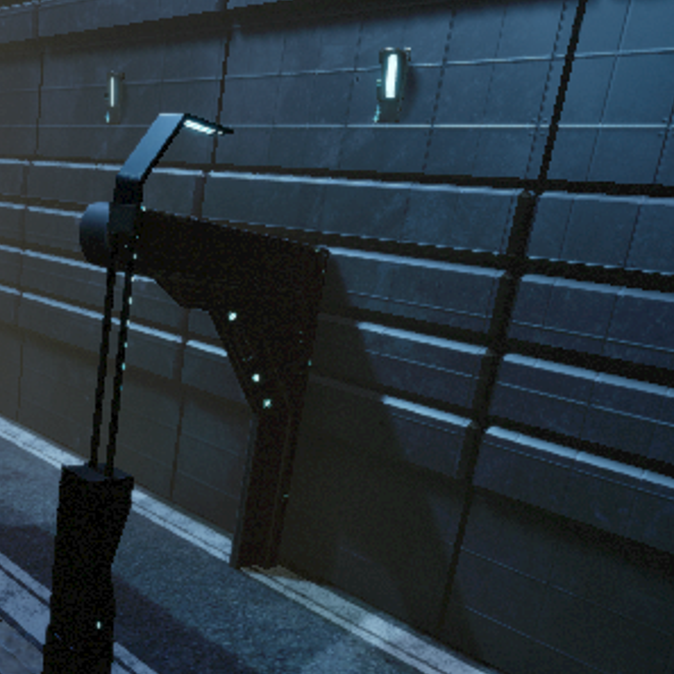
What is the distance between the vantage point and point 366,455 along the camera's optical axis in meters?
10.4

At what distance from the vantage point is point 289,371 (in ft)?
34.7

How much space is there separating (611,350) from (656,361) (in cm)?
50

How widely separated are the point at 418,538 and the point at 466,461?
1401 millimetres

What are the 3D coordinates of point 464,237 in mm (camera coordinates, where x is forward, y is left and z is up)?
(9448, -1573, 1157)

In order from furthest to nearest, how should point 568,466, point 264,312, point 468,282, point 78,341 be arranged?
point 78,341 → point 264,312 → point 468,282 → point 568,466

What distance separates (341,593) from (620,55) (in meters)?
7.73

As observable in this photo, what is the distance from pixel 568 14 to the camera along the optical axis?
907 centimetres

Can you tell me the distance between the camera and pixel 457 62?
392 inches

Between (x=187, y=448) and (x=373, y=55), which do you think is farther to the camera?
(x=187, y=448)

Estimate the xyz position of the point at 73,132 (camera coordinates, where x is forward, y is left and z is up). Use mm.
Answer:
(15737, 5433, 4040)

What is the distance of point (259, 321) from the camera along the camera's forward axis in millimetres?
9974

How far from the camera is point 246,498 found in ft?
35.0

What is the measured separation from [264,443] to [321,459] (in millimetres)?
924

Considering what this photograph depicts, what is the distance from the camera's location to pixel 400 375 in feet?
32.5

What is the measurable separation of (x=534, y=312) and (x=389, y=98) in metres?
3.71

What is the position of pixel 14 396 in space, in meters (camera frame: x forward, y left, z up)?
(17.19, 7.73, -1.50)

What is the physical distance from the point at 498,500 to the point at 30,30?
14093 millimetres

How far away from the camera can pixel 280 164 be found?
468 inches

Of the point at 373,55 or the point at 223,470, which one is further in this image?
the point at 223,470

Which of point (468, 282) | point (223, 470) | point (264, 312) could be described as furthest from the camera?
point (223, 470)

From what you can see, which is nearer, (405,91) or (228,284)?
(228,284)

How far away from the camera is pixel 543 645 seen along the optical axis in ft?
27.9
